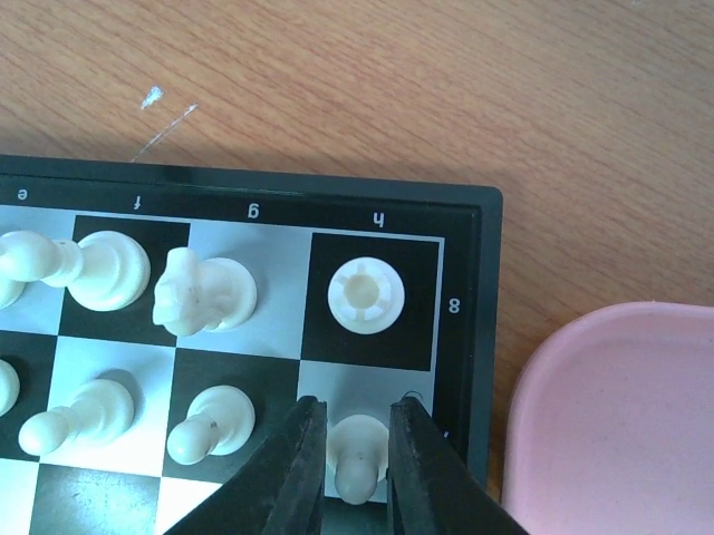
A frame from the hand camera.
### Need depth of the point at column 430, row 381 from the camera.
About 10.4 cm

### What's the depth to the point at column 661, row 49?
About 12.5 cm

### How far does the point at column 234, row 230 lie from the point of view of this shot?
About 11.0 cm

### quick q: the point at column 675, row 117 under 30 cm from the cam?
Yes

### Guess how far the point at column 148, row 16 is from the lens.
About 13.6 cm

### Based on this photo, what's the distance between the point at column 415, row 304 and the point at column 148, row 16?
About 12.3 cm

